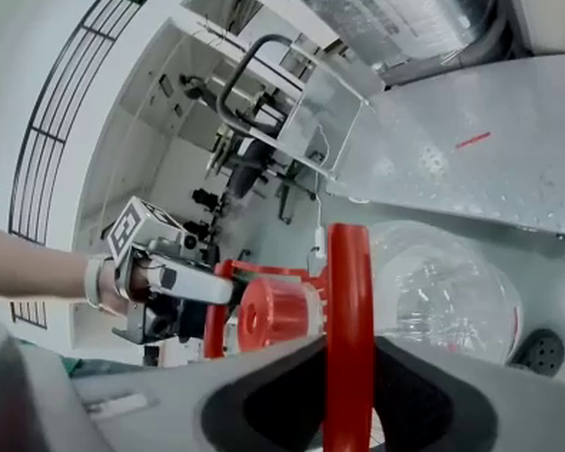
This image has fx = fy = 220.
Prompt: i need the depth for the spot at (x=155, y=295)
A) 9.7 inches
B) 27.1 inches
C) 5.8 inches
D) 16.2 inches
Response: A

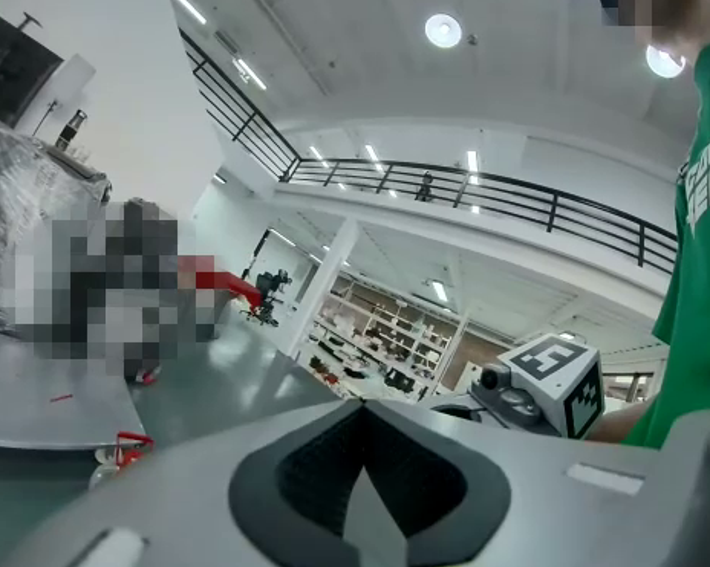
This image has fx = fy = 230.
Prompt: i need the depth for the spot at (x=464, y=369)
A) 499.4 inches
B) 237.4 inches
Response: B

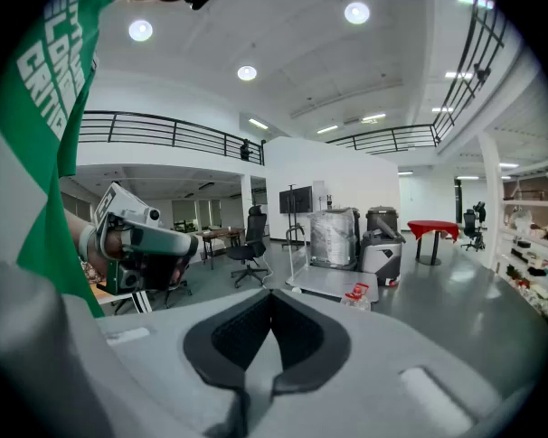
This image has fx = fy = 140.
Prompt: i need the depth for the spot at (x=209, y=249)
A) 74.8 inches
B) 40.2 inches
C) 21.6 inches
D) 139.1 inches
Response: D

